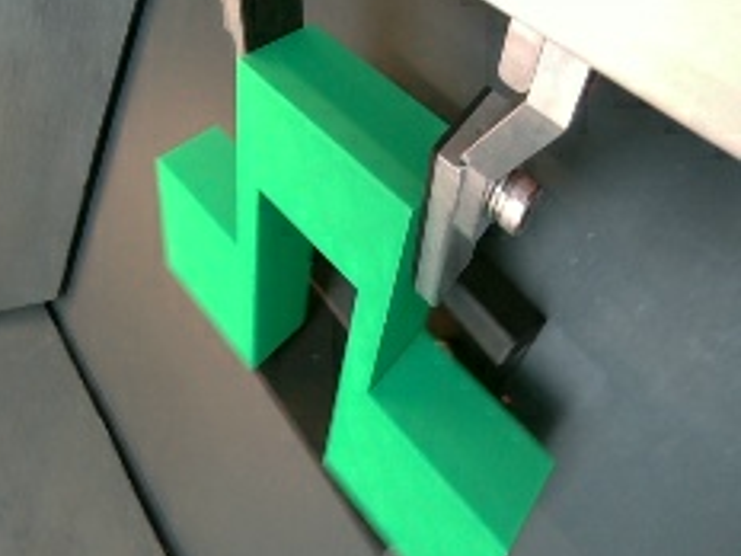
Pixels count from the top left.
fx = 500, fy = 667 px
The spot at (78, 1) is 2.9 cm above the table.
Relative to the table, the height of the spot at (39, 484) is 4.2 cm.
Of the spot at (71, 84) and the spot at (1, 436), the spot at (71, 84) is lower.
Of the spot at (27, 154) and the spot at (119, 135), the spot at (119, 135) is lower.
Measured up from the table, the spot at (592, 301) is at 0.0 cm.
